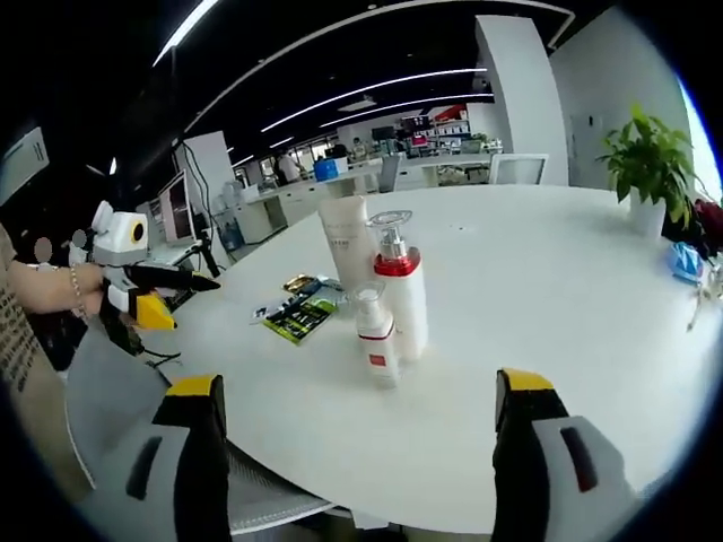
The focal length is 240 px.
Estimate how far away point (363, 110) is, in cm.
475.4
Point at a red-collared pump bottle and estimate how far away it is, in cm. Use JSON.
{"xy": [398, 262], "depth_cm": 20.2}
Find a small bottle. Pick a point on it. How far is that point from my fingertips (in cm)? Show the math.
Where the fingertips would meet: at (379, 367), depth ≈ 12.8 cm
Small bottle: at (375, 321), depth ≈ 18.9 cm
Ahead = object depth − fingertip depth = 18.9 − 12.8 = 6.1 cm
Right of the fingertips ≈ 0.2 cm
Down from the fingertips ≈ -1.5 cm
Total distance = √(ahead² + right² + down²) = √(6.1² + 0.2² + (-1.5)²) = 6.3 cm
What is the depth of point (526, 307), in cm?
26.9
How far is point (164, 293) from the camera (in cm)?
24.2
